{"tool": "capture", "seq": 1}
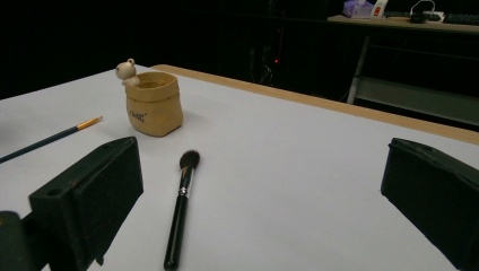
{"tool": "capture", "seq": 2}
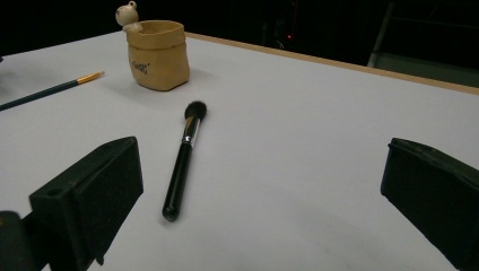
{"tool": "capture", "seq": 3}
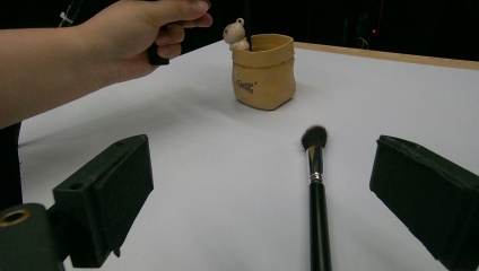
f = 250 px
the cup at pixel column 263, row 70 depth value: 28.3 cm
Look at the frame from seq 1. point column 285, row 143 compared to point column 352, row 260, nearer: Point column 352, row 260
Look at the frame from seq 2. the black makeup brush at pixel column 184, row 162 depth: 20.1 cm
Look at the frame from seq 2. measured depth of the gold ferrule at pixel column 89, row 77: 36.6 cm
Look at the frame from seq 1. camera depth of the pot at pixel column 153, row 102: 33.4 cm
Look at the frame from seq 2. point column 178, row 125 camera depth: 26.7 cm
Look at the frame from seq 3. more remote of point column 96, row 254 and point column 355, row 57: Point column 355, row 57
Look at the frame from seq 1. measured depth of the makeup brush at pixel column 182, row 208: 23.2 cm
